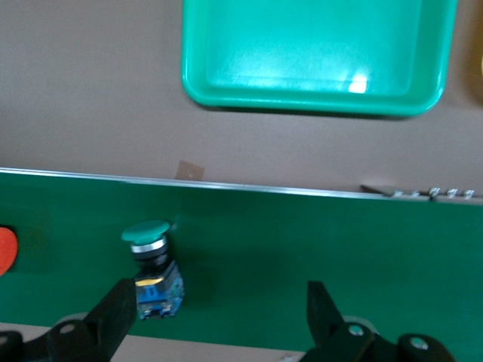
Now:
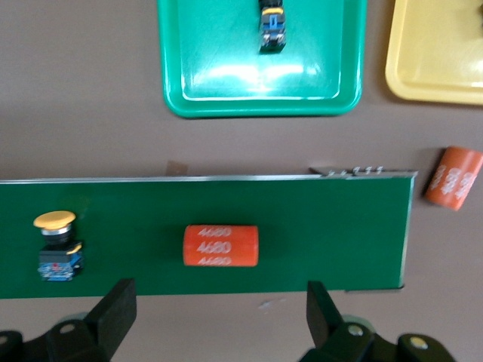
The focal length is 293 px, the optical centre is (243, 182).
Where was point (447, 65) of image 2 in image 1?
out of view
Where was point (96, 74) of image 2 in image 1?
[102, 46]
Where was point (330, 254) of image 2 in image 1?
[389, 306]
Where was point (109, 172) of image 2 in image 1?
[106, 169]
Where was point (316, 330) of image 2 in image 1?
on the gripper
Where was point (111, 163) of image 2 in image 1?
[110, 158]
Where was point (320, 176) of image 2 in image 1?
[383, 197]
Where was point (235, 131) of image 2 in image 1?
[268, 130]
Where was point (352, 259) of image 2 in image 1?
[419, 317]
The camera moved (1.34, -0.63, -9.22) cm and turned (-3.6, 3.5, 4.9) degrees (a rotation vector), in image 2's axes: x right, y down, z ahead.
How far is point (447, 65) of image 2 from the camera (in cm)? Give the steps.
Match in image 1: out of view, so can't triangulate
Estimated depth ≈ 38.9 cm
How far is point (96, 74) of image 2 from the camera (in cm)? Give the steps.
Match in image 1: (102, 46)
Lens distortion: small
Without the rotation = (102, 46) rotated by (3.6, -3.5, -4.9) degrees = (62, 32)
Disparity in y = 32 - 74 = -42 px
Pixels from centre = 32 - 182 = -150 px
Depth = (focal length * move down - pixels from centre * move ahead) / disparity = (293 * (-0.63) - (-150) * (-9.22)) / (-42) = (-184.59 - 1383) / (-42) = -1567.59 / (-42) = 37.3 cm
